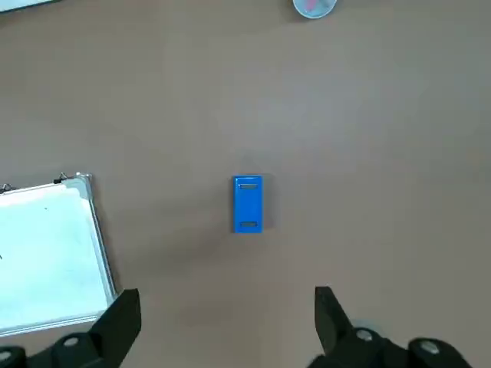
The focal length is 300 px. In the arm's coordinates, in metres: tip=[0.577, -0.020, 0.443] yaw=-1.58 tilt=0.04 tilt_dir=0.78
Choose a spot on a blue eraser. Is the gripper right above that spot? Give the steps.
Blue eraser: at (248, 185)
Where the gripper would land: (248, 195)
Offset right in the picture ≈ 0.000 m
Offset up in the picture ≈ 0.017 m
Picture right, in the arm's axes = (cos(yaw), sin(yaw)) = (cos(-1.58), sin(-1.58)) = (-0.009, -1.000)
Picture up, in the arm's axes = (-sin(yaw), cos(yaw)) = (1.000, -0.009)
Move = offset right × picture right + offset up × picture up = 0.000 × (-0.009, -1.000) + 0.017 × (1.000, -0.009) = (0.017, 0.000) m
Goal = tip + move = (0.577, -0.020) + (0.017, 0.000) = (0.594, -0.020) m
Distance to move = √(0.017² + 0.000²) = 0.017 m
Lined up (within 0.02 m)? 0.017 < 0.02, so yes
